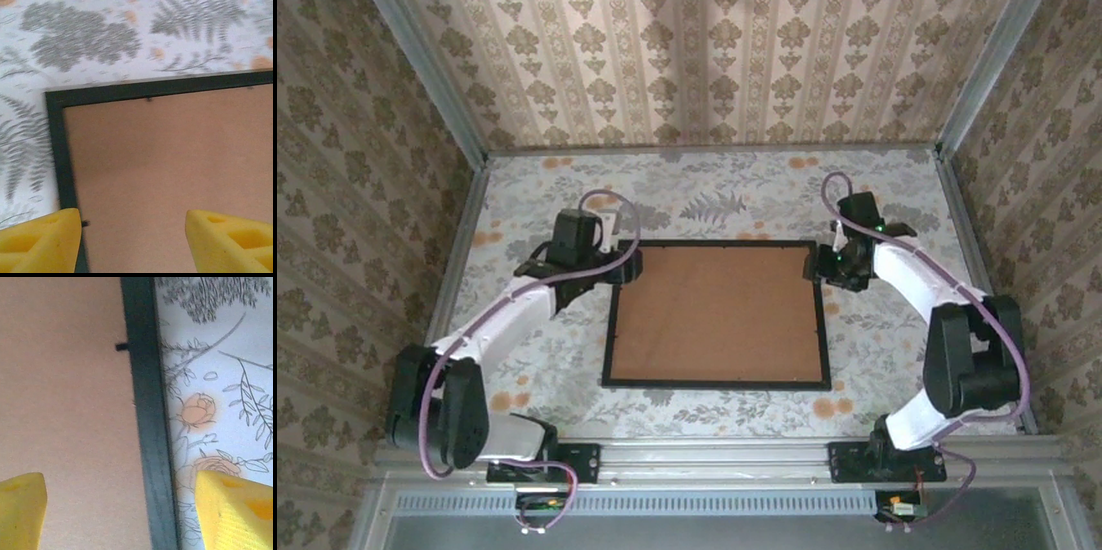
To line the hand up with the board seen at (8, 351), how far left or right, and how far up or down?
68 mm left; 14 mm up
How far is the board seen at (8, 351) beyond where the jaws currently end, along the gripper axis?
94 mm
